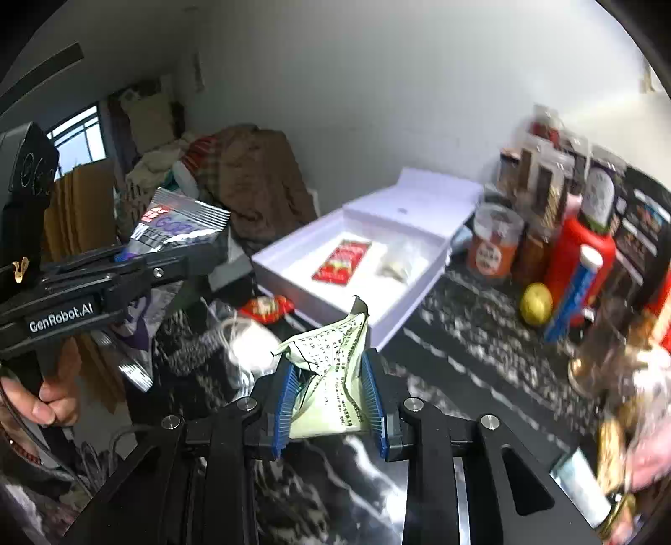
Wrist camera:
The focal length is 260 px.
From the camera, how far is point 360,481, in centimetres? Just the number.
18.6

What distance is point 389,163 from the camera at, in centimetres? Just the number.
68.1

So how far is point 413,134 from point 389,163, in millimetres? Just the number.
128

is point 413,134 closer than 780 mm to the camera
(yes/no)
Yes

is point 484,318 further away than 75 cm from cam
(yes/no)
No

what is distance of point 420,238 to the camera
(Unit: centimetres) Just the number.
41.1

